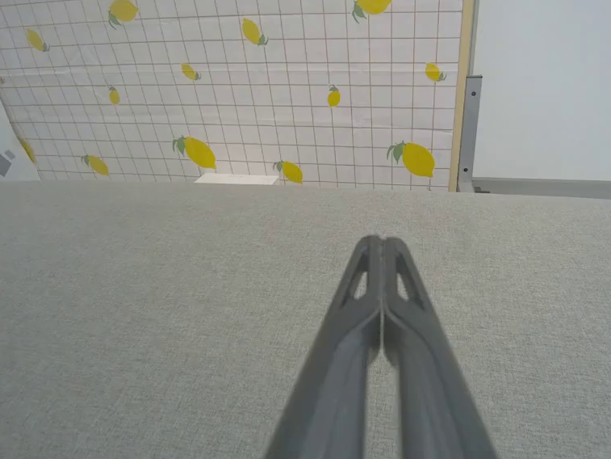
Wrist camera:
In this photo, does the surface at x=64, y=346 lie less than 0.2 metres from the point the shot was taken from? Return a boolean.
false

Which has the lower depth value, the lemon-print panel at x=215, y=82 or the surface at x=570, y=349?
The surface at x=570, y=349, I think.

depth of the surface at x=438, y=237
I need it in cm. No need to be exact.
I'd say 38 centimetres.

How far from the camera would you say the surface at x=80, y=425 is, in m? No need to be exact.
About 0.27 metres.

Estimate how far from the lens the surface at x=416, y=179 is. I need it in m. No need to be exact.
About 0.99 metres from the camera.

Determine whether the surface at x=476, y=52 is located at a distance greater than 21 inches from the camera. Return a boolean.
true

